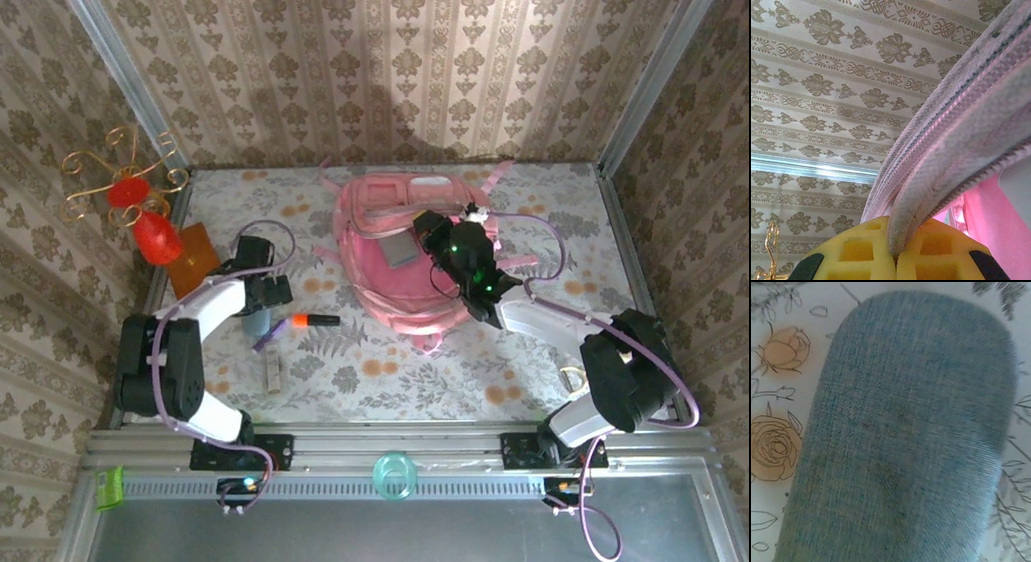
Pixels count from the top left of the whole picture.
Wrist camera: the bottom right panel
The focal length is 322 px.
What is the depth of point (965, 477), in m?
0.088
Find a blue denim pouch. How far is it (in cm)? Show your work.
Location: (899, 429)
Endpoints: (803, 443), (993, 491)
Span in the image = sqrt((993 - 803)^2 + (491 - 443)^2) = 196 px
Actual span: about 5.8 cm
Distance = focal length * actual span / span in the image = 322 * 5.8 / 196 = 9.5 cm
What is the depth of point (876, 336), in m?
0.094
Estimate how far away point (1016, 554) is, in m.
0.121
